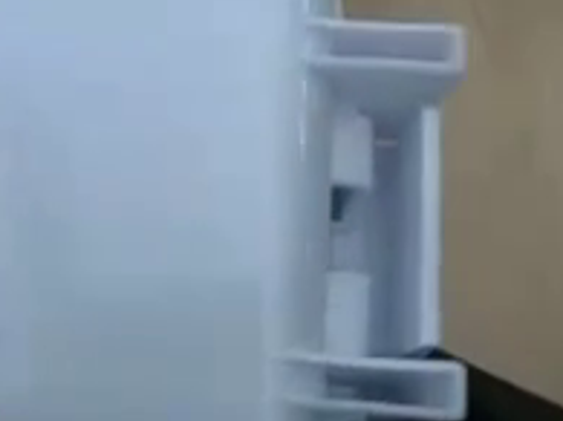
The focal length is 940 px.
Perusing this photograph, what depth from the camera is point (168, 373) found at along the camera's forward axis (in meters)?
0.079

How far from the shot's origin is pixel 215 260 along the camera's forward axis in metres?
0.082

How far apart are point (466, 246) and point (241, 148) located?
0.137 ft

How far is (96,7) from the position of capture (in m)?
0.086

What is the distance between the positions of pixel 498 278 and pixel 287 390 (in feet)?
0.145

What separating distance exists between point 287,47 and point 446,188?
37mm

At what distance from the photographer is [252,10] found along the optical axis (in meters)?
0.088

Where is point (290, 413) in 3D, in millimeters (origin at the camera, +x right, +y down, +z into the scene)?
(0, 17, 80)

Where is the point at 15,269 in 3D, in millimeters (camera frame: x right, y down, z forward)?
(-23, 5, 79)

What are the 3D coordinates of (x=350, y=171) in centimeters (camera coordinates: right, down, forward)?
(0.6, -0.4, 9.5)

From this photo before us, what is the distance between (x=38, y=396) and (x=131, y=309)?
1.1cm

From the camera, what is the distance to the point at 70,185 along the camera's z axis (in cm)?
8.1

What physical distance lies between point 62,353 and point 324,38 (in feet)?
0.125

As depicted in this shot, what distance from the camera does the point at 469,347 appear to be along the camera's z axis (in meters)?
0.114

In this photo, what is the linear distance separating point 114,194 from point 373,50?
28 mm

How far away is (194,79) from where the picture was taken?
0.280ft

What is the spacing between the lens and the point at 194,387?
79 millimetres

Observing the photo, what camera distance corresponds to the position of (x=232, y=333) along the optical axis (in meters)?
0.081
